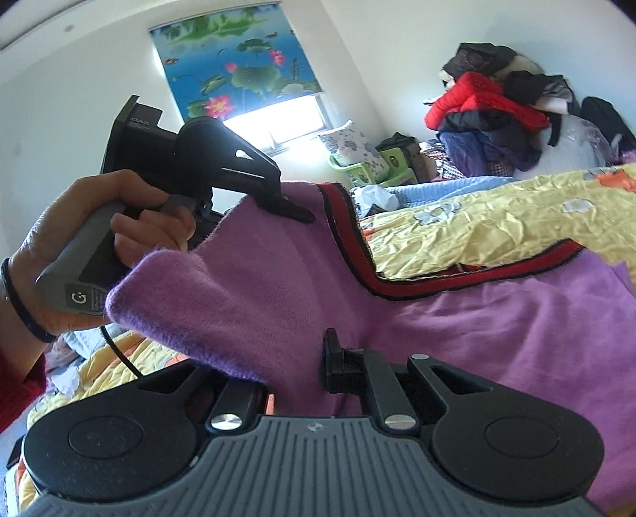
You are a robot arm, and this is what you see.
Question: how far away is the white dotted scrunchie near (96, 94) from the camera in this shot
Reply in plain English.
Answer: The camera can't see the white dotted scrunchie from here.

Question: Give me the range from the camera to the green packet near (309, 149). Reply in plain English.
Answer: I can't find the green packet in this picture.

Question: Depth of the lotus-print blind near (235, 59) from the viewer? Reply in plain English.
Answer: 1.920m.

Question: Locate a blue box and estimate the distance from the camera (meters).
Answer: I can't spot any blue box.

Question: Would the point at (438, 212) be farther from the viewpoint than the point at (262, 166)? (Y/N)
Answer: Y

